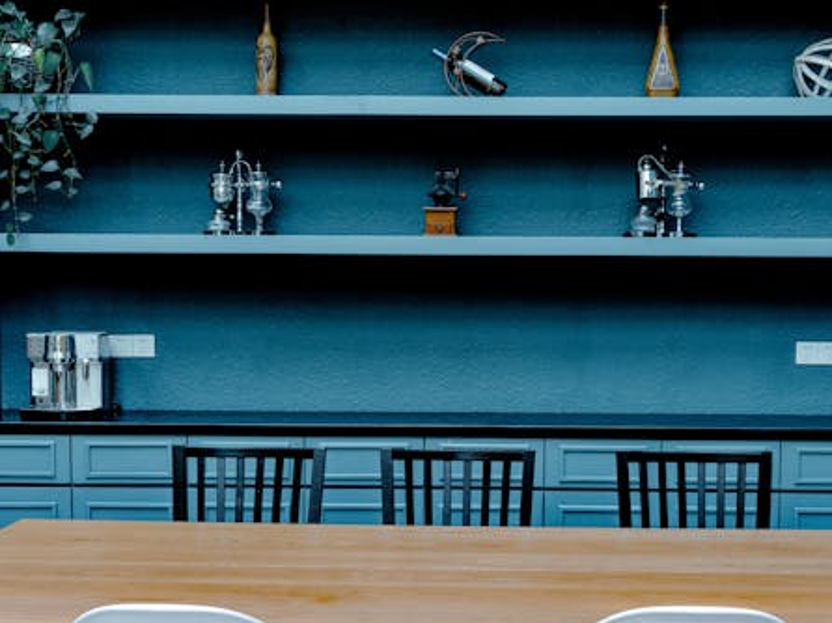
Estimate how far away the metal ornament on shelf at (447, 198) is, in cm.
374.2
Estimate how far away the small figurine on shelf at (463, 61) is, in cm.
377.5
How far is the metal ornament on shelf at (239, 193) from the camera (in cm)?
384.2
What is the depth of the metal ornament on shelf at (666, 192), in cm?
382.2
